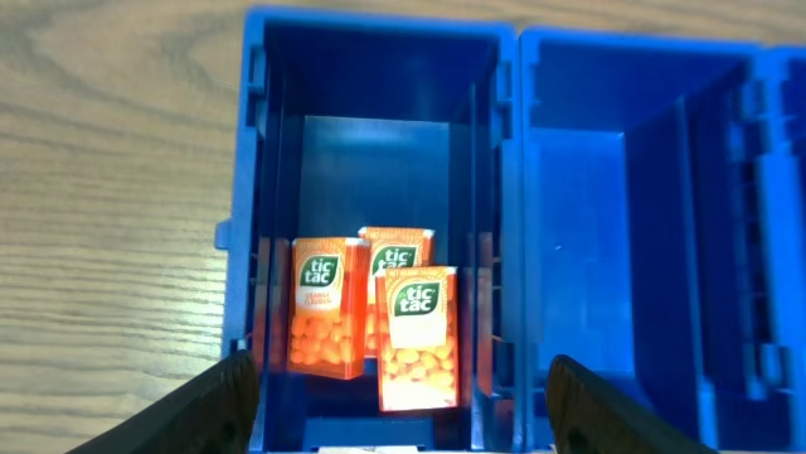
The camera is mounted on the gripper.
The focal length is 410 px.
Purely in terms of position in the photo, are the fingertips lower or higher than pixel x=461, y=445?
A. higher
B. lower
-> A.
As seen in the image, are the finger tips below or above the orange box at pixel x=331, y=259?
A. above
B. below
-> B.
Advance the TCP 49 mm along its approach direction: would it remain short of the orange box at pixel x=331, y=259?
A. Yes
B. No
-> A.
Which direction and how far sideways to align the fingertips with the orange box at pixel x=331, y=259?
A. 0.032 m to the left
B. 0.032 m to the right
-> A.
